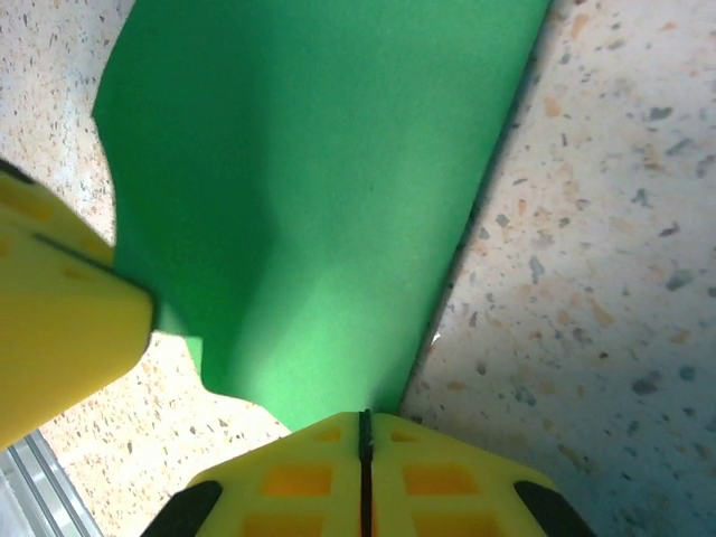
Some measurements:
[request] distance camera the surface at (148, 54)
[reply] 11.8 cm.
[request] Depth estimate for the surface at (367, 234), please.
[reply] 8.9 cm.
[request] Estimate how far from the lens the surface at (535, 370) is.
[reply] 7.5 cm.
